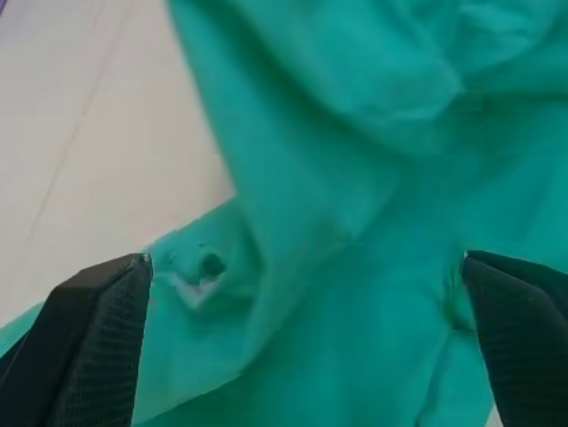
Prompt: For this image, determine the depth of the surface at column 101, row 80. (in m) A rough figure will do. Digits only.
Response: 0.36

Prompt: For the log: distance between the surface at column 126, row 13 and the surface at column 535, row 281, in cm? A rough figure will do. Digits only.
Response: 40

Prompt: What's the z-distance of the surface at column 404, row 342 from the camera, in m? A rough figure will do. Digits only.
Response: 0.19

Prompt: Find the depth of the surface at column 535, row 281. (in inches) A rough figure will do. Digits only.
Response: 3

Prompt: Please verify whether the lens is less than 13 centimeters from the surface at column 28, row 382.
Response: yes

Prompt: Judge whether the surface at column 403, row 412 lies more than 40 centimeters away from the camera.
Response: no

